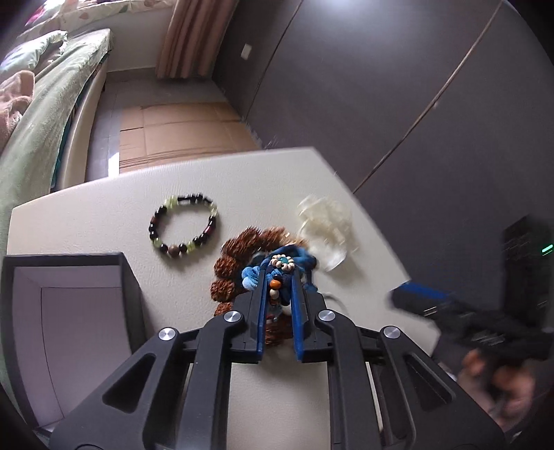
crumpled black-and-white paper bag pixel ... can't see any crumpled black-and-white paper bag
